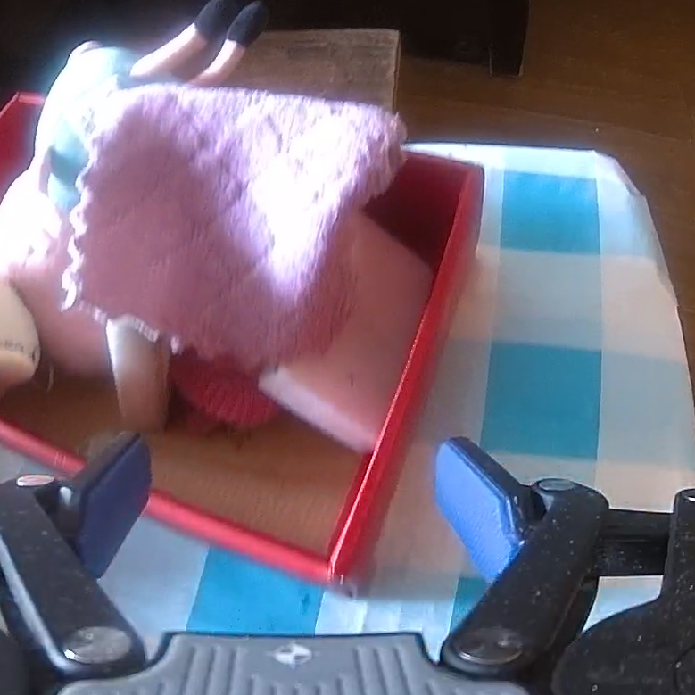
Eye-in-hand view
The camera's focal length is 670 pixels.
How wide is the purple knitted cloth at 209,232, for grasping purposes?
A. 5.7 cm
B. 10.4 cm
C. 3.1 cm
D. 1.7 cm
B.
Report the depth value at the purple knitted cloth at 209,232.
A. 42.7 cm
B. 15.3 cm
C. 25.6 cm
C.
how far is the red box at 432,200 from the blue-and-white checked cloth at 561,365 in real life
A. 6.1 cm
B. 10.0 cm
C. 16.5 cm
B.
